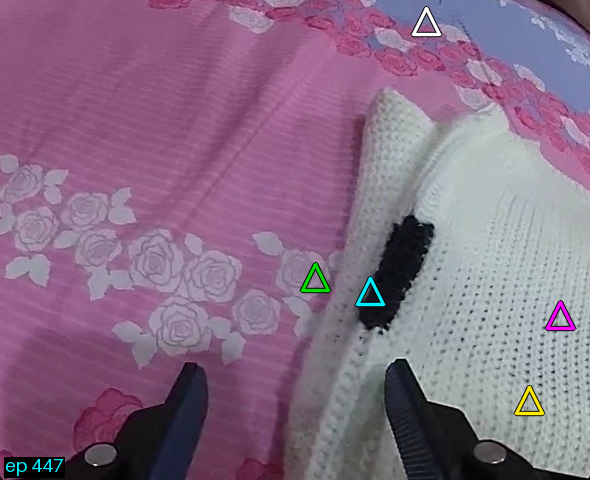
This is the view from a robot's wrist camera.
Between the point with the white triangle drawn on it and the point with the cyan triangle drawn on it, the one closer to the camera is the point with the cyan triangle drawn on it.
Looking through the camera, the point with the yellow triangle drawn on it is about 14 cm away.
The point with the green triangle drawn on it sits 19 cm from the camera.
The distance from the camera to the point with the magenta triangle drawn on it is 17 cm.
